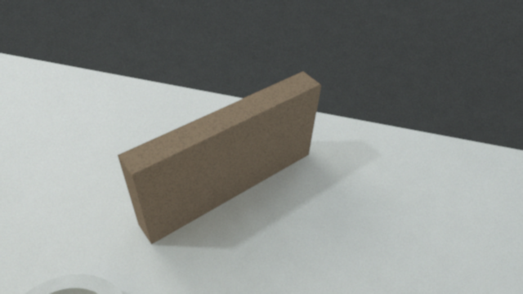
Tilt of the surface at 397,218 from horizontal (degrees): 0°
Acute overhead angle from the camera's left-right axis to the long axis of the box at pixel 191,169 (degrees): 37°
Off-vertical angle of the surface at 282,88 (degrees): 90°
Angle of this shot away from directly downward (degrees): 44°
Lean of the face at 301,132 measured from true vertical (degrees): 0°
